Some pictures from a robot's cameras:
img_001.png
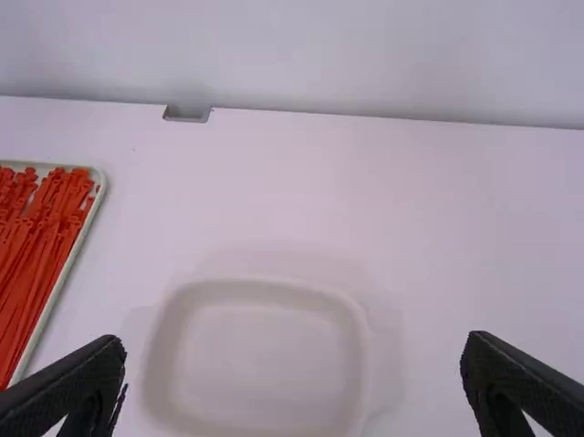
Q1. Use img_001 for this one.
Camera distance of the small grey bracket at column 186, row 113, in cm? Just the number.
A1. 51.9

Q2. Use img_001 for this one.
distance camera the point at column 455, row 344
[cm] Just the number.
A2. 33.4

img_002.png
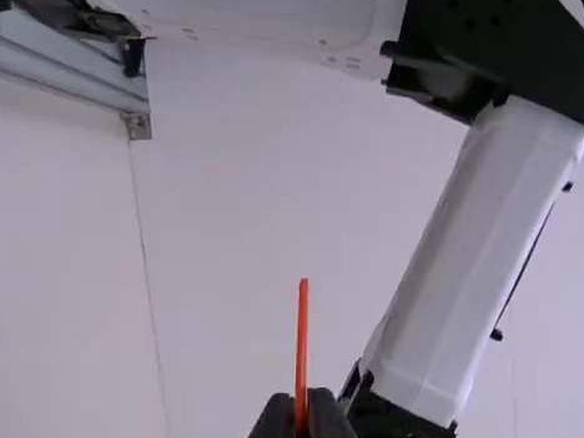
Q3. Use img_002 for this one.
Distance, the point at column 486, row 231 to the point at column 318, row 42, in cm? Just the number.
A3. 14.3

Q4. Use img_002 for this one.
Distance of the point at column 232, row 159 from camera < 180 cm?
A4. Yes

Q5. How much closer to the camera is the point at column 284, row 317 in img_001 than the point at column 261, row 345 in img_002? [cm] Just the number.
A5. 48.0

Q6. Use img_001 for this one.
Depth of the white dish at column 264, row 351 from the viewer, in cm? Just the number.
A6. 33.2

